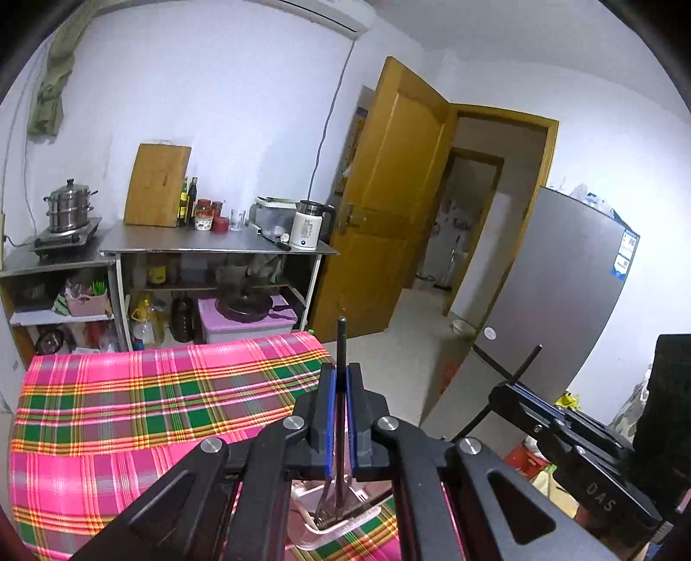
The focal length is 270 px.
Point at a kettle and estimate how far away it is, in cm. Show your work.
Position in the image: (310, 213)
Edge pixels: (308, 250), (317, 202)
Apparent size = √((317 − 308)² + (250 − 202)²) = 49 px
Real size ≈ 24.4 cm
Distance = focal length × real size ÷ apparent size = 270 × 24.4 ÷ 49 = 134.4 cm
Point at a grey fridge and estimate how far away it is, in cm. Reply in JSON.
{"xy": [557, 297], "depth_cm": 77.0}
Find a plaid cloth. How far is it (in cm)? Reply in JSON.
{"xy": [226, 388], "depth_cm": 45.8}
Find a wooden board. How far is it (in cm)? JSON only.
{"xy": [159, 168], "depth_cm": 99.7}
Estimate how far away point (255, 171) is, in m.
1.362
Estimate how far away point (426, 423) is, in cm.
132.0
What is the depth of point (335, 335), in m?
1.928
